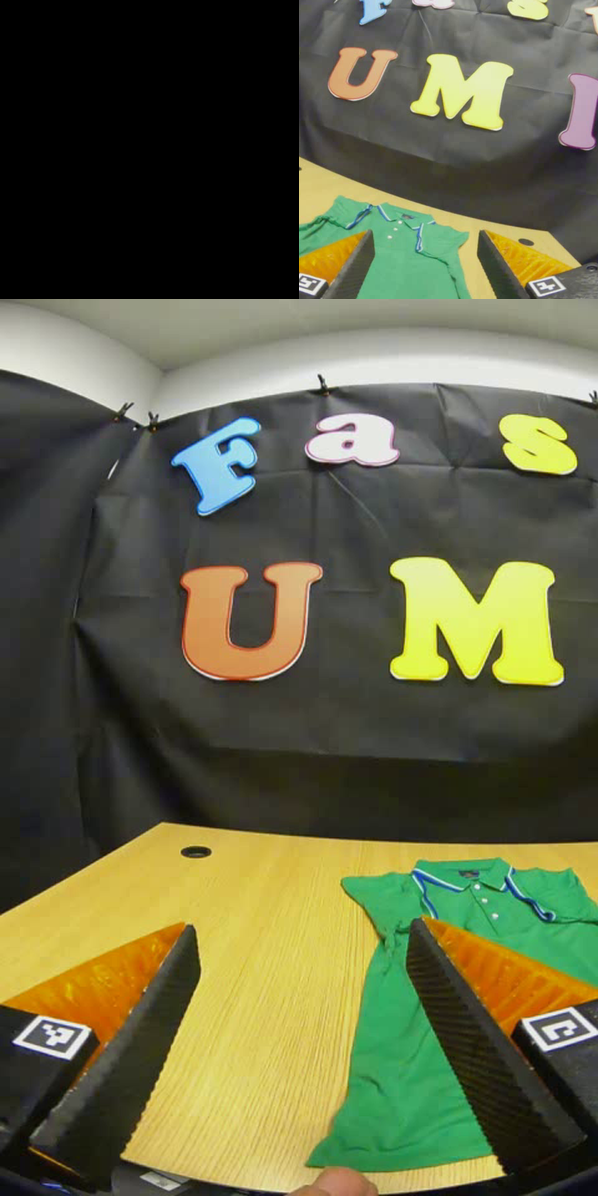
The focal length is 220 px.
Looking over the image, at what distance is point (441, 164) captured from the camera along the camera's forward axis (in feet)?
2.493

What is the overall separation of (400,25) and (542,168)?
96.0 cm

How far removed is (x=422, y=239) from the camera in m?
0.475

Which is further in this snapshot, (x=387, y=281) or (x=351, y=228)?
(x=351, y=228)

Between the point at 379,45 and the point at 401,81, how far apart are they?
0.878 ft

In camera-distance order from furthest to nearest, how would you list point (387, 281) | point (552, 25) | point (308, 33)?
point (308, 33) → point (552, 25) → point (387, 281)

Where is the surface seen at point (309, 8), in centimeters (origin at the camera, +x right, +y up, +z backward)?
(-76.3, 90.7, -72.2)

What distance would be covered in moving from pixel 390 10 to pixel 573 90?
3.211 ft

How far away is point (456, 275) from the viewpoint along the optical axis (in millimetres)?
353

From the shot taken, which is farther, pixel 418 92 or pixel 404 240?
pixel 418 92

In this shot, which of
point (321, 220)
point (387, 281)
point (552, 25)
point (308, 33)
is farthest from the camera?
point (308, 33)

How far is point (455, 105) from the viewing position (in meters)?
0.781

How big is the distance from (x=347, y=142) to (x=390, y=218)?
443 mm

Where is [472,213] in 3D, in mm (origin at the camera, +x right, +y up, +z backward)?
(96, -272, -766)

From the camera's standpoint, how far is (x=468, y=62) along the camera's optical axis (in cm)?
80.7

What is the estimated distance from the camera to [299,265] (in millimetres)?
75

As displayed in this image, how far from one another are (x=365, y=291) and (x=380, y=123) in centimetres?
68.1

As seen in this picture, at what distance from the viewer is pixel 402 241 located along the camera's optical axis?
445 mm

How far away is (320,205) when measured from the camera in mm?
481

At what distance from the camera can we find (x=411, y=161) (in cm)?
77.3

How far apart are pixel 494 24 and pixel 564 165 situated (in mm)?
740

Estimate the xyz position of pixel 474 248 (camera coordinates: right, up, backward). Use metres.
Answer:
(0.074, -0.299, -0.504)

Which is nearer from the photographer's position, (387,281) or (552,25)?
(387,281)
